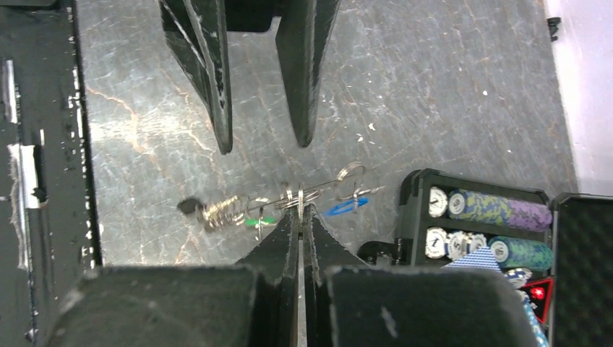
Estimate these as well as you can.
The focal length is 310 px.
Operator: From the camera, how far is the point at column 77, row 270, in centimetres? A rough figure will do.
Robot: About 34 centimetres.
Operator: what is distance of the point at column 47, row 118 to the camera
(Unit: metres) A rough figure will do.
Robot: Roughly 0.35 metres from the viewpoint.
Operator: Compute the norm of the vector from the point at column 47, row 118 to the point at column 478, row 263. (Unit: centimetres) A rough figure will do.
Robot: Close to 53 centimetres.
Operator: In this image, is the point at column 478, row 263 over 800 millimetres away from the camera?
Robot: no
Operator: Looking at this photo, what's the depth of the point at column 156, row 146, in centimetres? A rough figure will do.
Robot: It's about 37 centimetres away.
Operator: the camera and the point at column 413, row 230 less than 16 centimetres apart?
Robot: no
